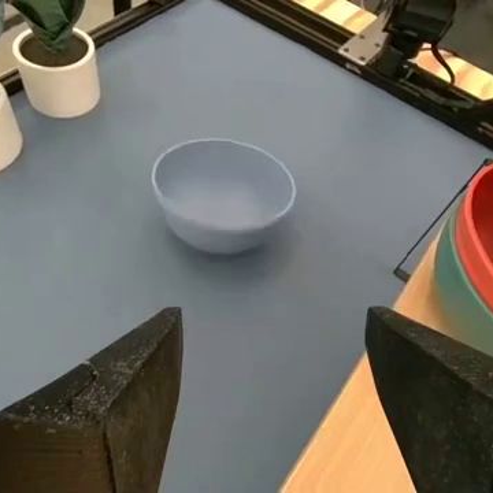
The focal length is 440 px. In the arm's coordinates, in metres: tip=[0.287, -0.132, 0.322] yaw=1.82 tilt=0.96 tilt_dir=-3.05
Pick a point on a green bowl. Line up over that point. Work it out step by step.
Green bowl: pixel (482, 330)
Spot straight below the gripper: (165, 484)
Offset right in the picture ≈ 0.184 m
Offset up in the picture ≈ 0.073 m
Picture right, in the arm's axes = (cos(yaw), sin(yaw)) = (cos(1.82), sin(1.82)) = (-0.247, 0.969)
Picture up, in the arm's axes = (-sin(yaw), cos(yaw)) = (-0.969, -0.247)
Move = offset right × picture right + offset up × picture up = 0.184 × (-0.247, 0.969) + 0.073 × (-0.969, -0.247) = (-0.116, 0.160) m
New position = tip + move = (0.287, -0.132) + (-0.116, 0.160) = (0.171, 0.028) m
Length of the move = √((-0.116)² + 0.160²) = 0.198 m
Lined up to begin with (within 0.02 m)? 0.198 ≥ 0.02, so no
